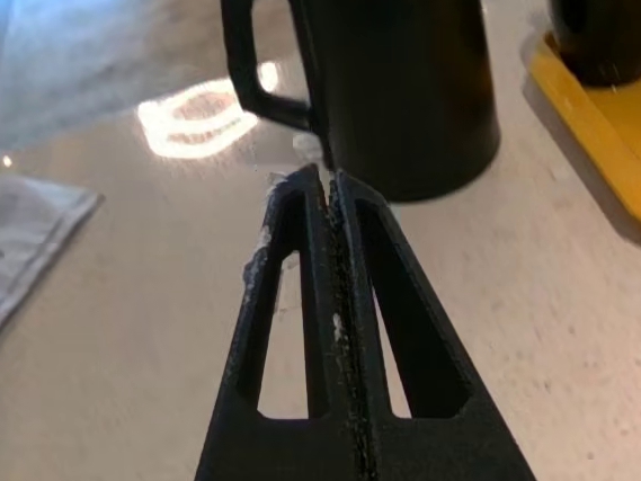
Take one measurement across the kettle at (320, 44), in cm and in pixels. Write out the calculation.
True size ≈ 18.3 cm
Edge pixels: (224, 46), (486, 42)
Size in pixels = sqrt((486 - 224)^2 + (46 - 42)^2) = 262 px
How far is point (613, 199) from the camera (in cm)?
50.3
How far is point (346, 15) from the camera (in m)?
0.46
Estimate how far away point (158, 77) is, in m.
2.39
